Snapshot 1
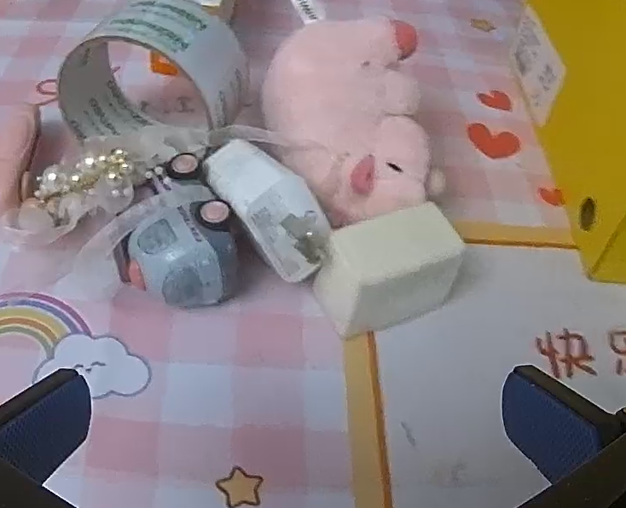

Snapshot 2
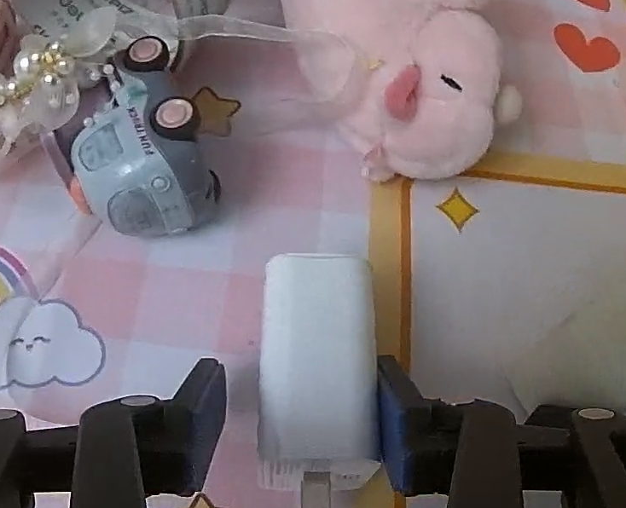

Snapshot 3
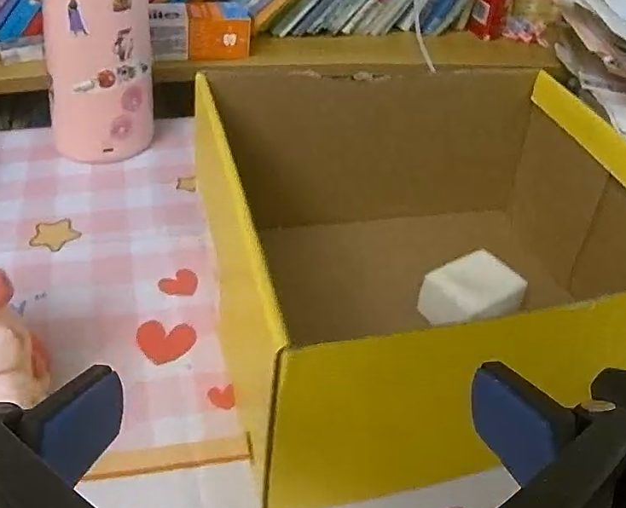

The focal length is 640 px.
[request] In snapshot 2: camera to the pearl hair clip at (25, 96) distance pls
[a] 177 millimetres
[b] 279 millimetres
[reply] a
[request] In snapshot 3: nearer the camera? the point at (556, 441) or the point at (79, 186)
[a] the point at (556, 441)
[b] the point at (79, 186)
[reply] a
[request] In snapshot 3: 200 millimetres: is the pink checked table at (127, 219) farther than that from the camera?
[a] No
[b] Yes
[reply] b
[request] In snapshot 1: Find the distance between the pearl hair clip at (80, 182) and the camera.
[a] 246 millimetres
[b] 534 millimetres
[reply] a
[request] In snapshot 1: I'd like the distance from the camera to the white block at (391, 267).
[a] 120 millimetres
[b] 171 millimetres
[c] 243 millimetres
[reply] c
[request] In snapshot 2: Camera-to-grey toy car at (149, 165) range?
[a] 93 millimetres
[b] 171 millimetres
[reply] b
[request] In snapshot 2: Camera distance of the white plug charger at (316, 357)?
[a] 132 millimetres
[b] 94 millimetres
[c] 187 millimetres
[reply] a
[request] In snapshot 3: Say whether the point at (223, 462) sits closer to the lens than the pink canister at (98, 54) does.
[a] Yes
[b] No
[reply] a
